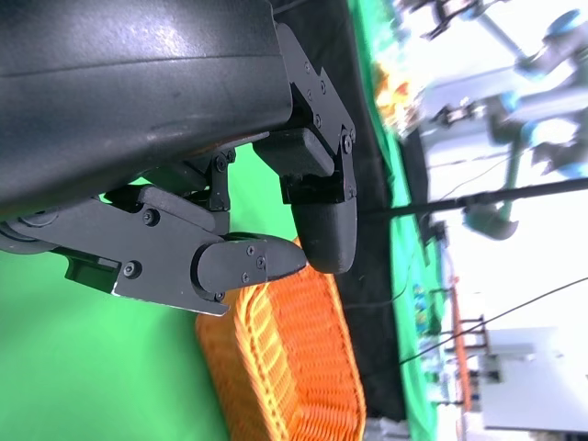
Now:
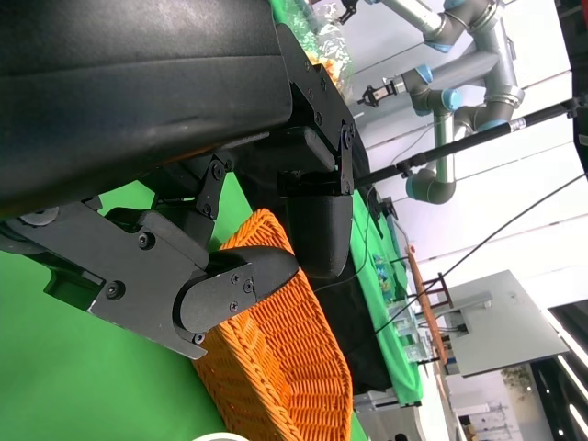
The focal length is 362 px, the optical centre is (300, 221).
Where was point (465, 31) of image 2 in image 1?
[565, 62]
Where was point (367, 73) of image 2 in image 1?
[446, 90]
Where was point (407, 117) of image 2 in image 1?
[482, 142]
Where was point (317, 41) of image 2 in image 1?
[399, 57]
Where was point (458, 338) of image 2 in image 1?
[489, 385]
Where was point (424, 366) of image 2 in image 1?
[445, 407]
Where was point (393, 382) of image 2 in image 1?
[408, 417]
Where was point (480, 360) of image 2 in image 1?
[507, 415]
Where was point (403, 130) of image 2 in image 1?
[476, 154]
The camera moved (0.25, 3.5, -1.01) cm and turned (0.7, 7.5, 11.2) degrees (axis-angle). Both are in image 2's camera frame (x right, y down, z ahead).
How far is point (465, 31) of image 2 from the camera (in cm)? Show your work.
Same point in image 1: (565, 62)
Lens distortion: small
Corrected for the turn = (565, 62) rotated by (-0.7, -7.5, -11.2) degrees = (466, 39)
Parallax in y = 39 − 31 = 8 px, too small to triangulate
Depth by eye ≈ 151.4 cm
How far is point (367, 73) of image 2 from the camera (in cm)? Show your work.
Same point in image 1: (446, 90)
Lens distortion: small
Corrected for the turn = (446, 90) rotated by (-0.7, -7.5, -11.2) degrees = (367, 80)
Parallax in y = 80 − 73 = 7 px, too small to triangulate
Depth by eye ≈ 182.8 cm
